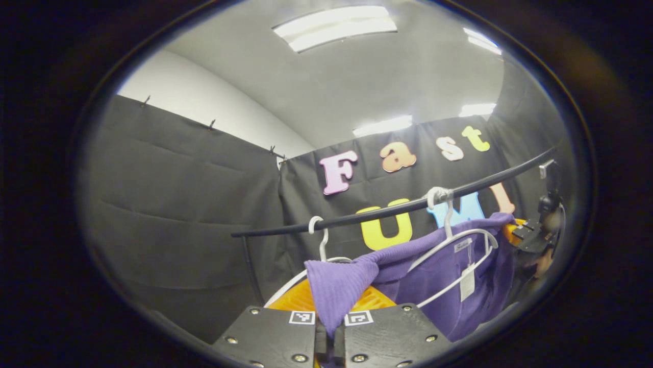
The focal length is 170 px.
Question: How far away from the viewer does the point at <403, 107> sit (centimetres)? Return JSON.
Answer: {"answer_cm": 228.2}

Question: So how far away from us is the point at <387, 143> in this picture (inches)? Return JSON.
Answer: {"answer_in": 41.8}

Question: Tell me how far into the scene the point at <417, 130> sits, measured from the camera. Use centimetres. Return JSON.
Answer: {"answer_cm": 98.2}

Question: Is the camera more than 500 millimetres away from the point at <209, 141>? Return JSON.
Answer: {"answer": true}

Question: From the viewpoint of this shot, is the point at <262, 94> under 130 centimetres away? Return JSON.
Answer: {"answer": false}

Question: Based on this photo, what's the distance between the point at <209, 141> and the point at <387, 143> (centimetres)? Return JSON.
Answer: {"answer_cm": 122.2}

